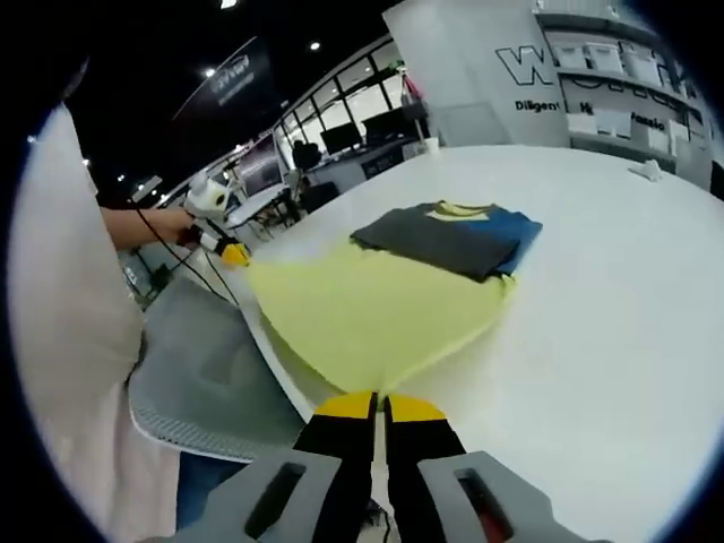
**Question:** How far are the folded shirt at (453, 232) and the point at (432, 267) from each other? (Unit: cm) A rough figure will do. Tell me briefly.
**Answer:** The 3D distance between the folded shirt at (453, 232) and the point at (432, 267) comes to 9 centimetres.

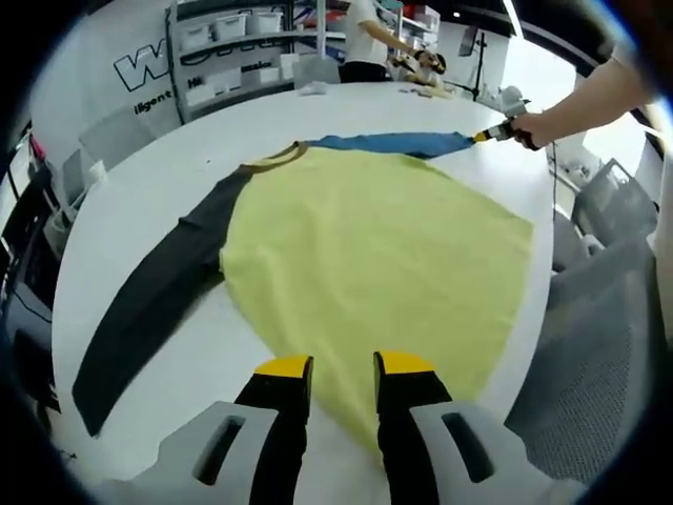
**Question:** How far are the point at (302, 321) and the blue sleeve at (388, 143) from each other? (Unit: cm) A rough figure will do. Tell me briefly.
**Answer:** The 3D distance between the point at (302, 321) and the blue sleeve at (388, 143) comes to 38 centimetres.

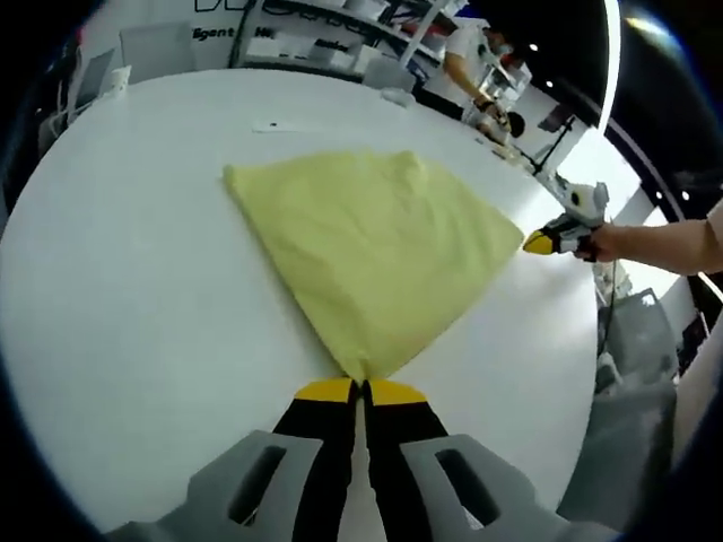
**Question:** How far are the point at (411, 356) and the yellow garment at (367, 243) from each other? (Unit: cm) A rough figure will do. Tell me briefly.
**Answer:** The 3D distance between the point at (411, 356) and the yellow garment at (367, 243) comes to 9 centimetres.

